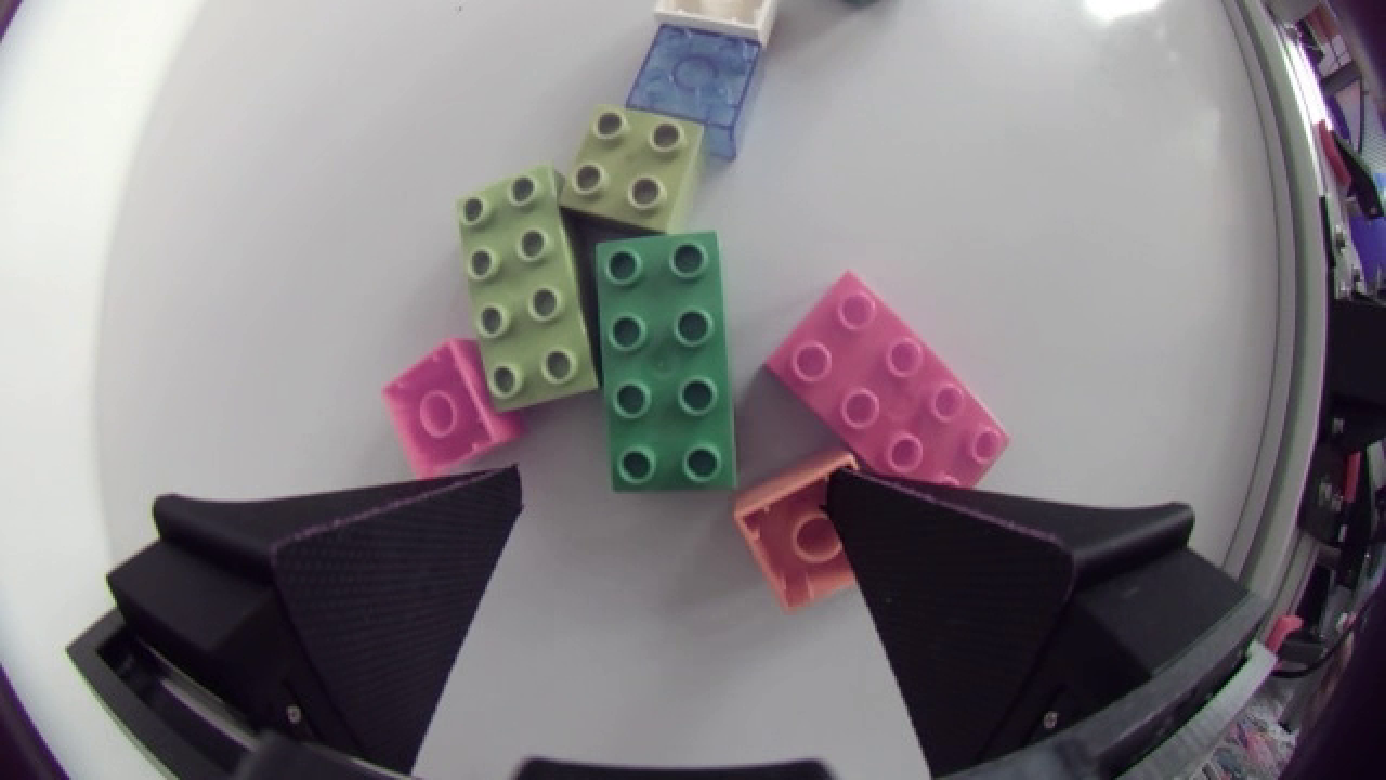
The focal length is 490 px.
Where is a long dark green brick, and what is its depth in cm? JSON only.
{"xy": [663, 356], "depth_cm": 11.6}
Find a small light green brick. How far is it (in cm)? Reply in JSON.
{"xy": [635, 167], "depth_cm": 11.9}
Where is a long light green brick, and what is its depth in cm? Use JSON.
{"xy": [525, 287], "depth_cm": 12.3}
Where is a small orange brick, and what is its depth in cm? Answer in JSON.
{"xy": [791, 523], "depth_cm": 11.4}
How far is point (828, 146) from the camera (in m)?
0.130
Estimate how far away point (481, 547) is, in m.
0.092
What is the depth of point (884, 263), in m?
0.127
